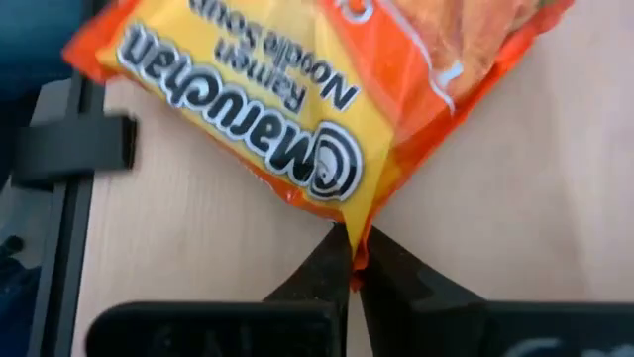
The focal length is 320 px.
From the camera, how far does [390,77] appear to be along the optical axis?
0.299ft

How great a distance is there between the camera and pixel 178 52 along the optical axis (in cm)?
10.3

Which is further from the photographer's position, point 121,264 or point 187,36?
point 121,264

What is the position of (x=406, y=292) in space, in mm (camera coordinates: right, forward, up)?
(17, 61, -22)

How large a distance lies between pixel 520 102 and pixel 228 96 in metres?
0.11

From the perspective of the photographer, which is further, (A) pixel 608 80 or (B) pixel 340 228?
(A) pixel 608 80

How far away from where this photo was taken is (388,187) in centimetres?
9.3

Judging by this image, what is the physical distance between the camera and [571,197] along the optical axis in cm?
11.2

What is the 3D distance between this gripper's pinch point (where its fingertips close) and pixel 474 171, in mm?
54

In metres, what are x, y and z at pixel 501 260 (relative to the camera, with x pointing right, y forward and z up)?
(0.064, 0.111, -0.028)

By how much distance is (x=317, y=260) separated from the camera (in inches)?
2.96

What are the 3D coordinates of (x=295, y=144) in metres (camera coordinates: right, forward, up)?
(-0.007, 0.096, 0.010)

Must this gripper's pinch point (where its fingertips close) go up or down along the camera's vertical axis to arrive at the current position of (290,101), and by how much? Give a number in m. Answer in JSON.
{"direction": "up", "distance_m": 0.042}

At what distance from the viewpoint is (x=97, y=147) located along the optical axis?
0.14 meters

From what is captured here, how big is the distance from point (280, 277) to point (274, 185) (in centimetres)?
4.2

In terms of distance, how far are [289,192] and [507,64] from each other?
0.09 meters

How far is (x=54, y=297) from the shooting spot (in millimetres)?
134

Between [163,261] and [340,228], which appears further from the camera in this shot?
[163,261]

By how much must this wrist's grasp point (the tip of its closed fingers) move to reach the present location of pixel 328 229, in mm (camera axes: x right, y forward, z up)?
(-7, 14, -1)

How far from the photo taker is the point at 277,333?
0.04 metres

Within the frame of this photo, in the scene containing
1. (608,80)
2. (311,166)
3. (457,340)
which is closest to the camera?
(457,340)

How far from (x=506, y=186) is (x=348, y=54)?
0.249 ft

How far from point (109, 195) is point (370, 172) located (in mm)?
122

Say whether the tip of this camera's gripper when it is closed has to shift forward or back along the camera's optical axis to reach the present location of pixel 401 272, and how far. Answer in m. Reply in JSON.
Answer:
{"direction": "back", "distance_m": 0.040}

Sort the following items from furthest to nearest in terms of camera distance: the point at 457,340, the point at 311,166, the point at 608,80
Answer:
the point at 608,80 → the point at 311,166 → the point at 457,340

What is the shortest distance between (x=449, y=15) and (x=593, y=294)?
10.2 centimetres

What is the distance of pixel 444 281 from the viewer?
66 mm
